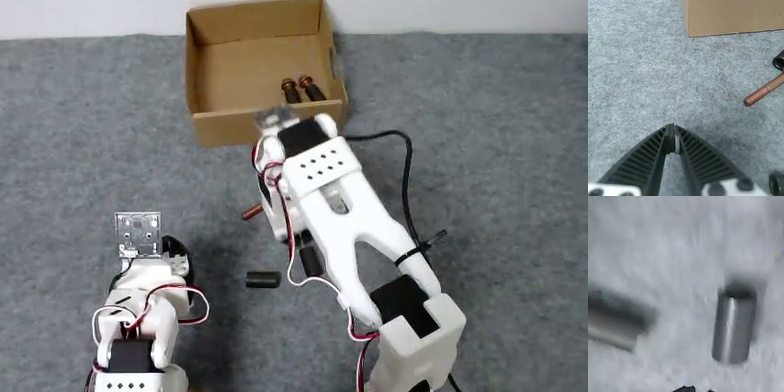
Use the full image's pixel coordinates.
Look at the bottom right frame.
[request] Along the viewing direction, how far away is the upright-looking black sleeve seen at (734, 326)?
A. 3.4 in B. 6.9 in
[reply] B
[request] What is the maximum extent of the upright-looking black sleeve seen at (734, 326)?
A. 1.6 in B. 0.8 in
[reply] A
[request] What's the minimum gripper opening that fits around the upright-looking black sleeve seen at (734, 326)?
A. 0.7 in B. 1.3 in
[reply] A
